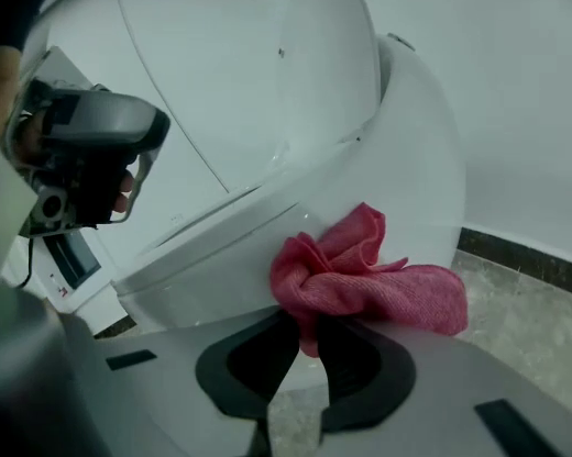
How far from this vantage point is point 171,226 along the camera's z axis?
846 millimetres

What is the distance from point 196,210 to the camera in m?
0.864

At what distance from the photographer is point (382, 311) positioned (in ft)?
0.251

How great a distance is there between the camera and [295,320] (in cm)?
9.6

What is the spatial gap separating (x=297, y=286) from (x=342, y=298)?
2.7 centimetres

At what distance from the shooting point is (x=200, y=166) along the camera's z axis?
0.816 m

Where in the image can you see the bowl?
(321,223)

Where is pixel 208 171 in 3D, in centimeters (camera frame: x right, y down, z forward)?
(-41.4, -29.4, 83.2)

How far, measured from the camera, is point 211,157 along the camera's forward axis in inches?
32.01

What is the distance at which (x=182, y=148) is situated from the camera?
0.768 m

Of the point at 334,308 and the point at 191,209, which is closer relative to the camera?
the point at 334,308

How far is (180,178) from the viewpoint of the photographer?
2.639 feet

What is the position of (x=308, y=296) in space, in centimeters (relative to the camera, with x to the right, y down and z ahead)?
(1.2, 3.8, 8.9)

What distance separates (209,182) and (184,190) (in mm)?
142

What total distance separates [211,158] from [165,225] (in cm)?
43.8

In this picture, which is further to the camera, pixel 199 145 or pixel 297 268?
pixel 199 145

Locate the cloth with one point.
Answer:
(359, 279)
